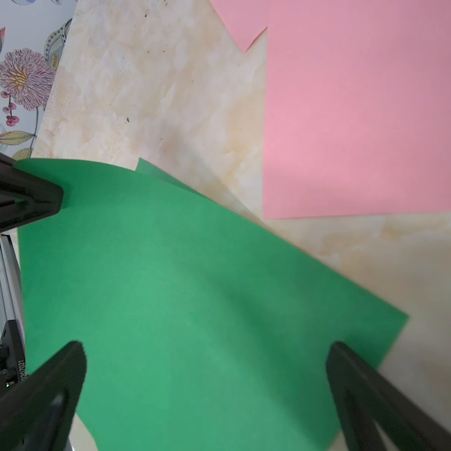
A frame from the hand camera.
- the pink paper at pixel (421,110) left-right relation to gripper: right
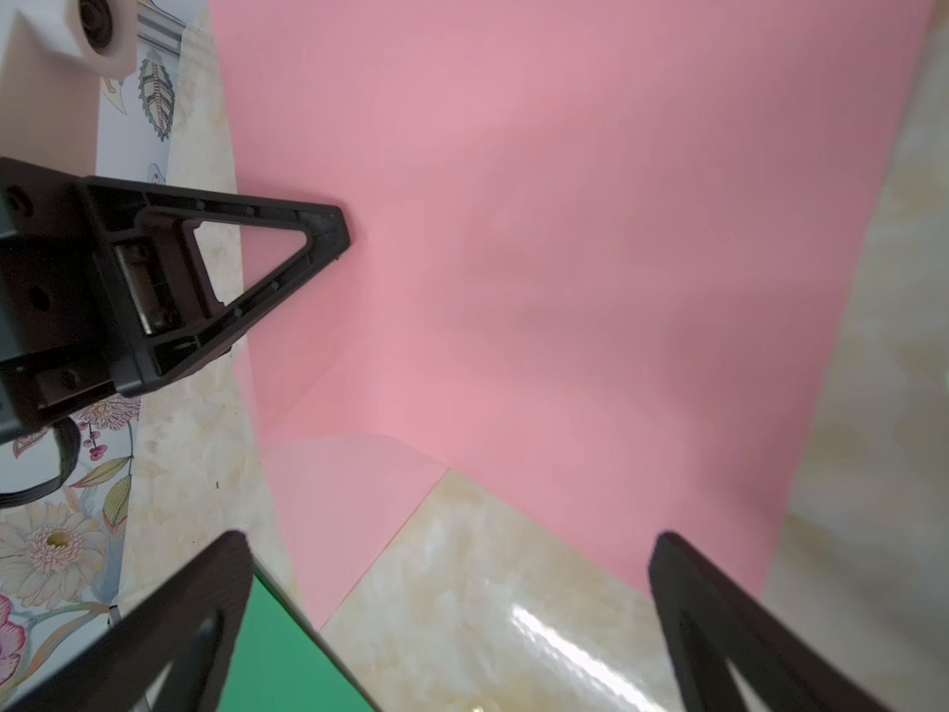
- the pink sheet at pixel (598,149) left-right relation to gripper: right
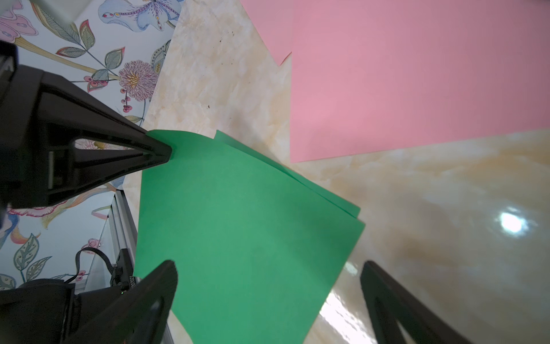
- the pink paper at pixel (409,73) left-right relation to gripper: right
